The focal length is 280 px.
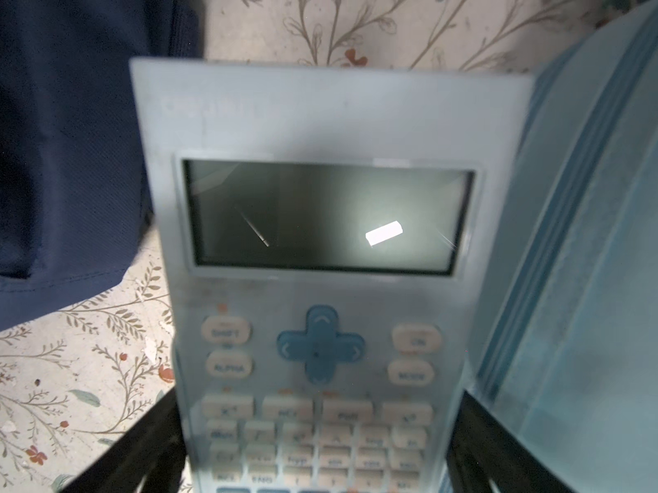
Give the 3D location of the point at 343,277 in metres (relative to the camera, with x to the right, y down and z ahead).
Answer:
(0.003, 0.007, 0.067)

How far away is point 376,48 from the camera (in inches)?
4.93

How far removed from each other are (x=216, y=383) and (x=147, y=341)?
5.42 inches

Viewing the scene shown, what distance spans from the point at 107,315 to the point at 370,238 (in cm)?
19.8

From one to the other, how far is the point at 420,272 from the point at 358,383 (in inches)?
1.30

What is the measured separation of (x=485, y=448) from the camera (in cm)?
7.5

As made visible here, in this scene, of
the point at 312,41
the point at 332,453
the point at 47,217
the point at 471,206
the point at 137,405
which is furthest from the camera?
the point at 137,405

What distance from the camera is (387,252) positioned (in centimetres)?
6.6

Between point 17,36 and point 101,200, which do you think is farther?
point 101,200

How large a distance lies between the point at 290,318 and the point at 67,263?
12.0 cm

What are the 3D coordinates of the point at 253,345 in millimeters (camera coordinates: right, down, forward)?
(-20, 24, 71)

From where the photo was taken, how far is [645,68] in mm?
74

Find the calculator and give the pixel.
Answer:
(322, 214)

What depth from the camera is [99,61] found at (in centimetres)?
10.3

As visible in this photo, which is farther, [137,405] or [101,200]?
[137,405]

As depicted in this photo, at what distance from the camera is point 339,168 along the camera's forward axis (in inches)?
2.34

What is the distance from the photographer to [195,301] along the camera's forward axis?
68 mm

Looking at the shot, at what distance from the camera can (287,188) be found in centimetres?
6.1
